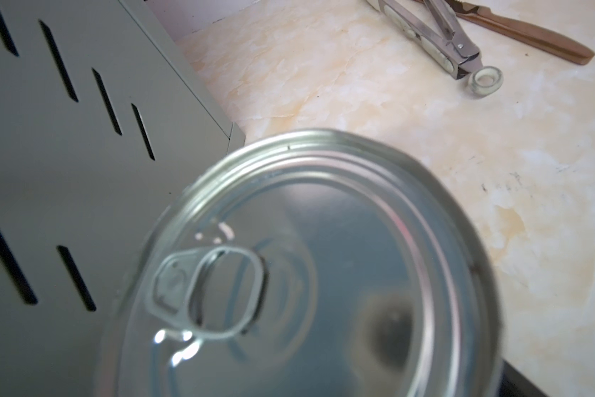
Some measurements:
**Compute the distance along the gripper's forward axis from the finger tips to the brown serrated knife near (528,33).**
189 millimetres

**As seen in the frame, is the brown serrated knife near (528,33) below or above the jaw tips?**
above

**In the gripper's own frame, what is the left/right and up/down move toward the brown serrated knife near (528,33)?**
177 millimetres to the right, 118 millimetres up

